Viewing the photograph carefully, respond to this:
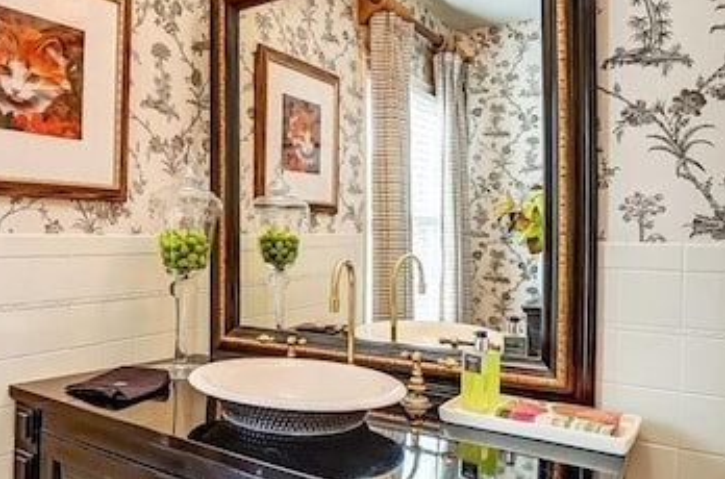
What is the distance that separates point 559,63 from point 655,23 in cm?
18

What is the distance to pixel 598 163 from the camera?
1.35 meters

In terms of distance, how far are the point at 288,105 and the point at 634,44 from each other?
86cm

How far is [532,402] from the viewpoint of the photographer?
133cm

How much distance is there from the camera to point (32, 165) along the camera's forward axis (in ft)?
4.67

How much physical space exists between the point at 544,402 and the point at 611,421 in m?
0.16

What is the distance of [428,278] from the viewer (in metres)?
1.54

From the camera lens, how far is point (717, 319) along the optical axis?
4.10ft

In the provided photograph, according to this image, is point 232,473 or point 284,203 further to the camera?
point 284,203

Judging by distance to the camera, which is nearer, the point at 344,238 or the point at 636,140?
the point at 636,140

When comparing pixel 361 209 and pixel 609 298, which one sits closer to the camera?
pixel 609 298

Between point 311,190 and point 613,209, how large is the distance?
30.1 inches

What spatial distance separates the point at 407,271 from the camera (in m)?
1.57

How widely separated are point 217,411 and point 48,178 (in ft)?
2.38

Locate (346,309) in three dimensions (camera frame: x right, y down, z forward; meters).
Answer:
(-0.05, 0.19, 1.66)

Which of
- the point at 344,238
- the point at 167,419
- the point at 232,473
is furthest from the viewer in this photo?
the point at 344,238

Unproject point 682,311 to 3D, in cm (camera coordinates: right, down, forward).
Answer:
(60, 14, 128)

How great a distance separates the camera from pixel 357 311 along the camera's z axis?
1643 millimetres

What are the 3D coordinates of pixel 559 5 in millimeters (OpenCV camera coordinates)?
(388, -475, 1354)

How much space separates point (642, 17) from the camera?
1.33m

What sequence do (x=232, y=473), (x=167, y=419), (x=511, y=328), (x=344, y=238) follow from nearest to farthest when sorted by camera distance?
1. (x=232, y=473)
2. (x=167, y=419)
3. (x=511, y=328)
4. (x=344, y=238)

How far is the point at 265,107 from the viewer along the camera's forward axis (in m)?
1.80

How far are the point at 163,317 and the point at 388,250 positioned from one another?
0.72m
